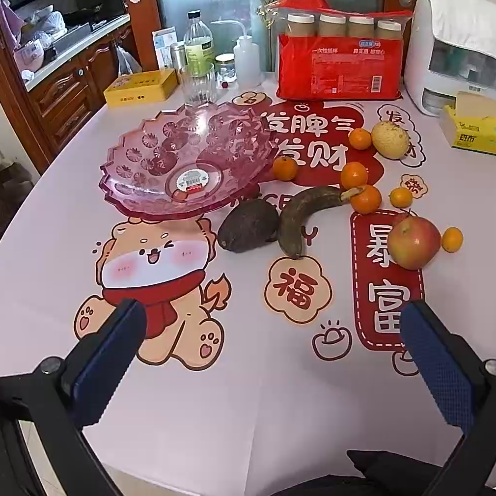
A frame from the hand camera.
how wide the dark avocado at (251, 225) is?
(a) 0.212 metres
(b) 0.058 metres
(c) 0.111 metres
b

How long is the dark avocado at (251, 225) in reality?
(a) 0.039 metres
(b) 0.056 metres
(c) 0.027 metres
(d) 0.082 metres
d

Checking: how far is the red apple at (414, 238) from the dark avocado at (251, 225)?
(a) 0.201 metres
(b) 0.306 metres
a

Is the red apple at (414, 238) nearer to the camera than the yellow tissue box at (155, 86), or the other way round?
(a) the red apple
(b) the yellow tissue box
a

